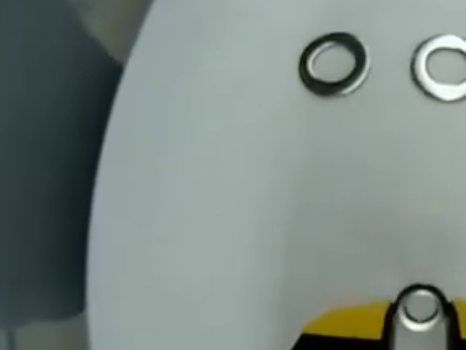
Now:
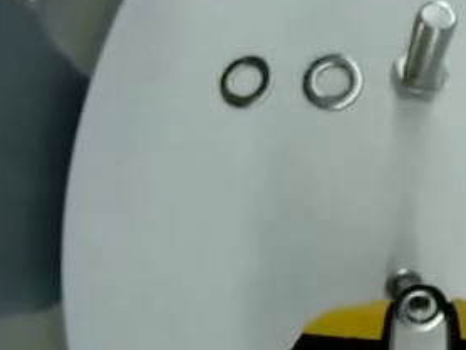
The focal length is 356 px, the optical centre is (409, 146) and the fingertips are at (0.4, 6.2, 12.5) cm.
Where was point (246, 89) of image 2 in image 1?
[334, 73]
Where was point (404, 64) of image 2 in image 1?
out of view
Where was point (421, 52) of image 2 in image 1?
out of view
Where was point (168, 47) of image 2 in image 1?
[228, 23]
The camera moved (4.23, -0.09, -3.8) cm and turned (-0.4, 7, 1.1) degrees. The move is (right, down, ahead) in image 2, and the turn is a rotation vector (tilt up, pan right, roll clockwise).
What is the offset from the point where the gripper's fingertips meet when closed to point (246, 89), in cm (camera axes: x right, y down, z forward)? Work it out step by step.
Match in image 1: (334, 73)
Lens distortion: too large to triangulate
Estimated depth ≈ 20.1 cm
Right of the camera ≈ -10.0 cm
Down from the camera ≈ -3.5 cm
Offset = (right, down, depth) − fingertips = (-10.0, -3.5, 20.1) − (0.4, 6.2, 12.5) = (-10.4, -9.7, 7.6) cm
Is that point where the fingertips would close? no
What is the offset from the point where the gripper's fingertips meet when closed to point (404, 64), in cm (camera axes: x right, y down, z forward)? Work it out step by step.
Match in image 1: out of view, so can't triangulate
Estimated depth ≈ 19.7 cm
Right of the camera = (x − centre x) × depth ÷ focal length = (404 − 409) × 19.7 ÷ 356 = -0.3 cm
Down from the camera = (y − centre y) × depth ÷ focal length = (64 − 146) × 19.7 ÷ 356 = -4.5 cm
Offset = (right, down, depth) − fingertips = (-0.3, -4.5, 19.7) − (0.4, 6.2, 12.5) = (-0.7, -10.7, 7.2) cm
Is that point where the fingertips would close? no
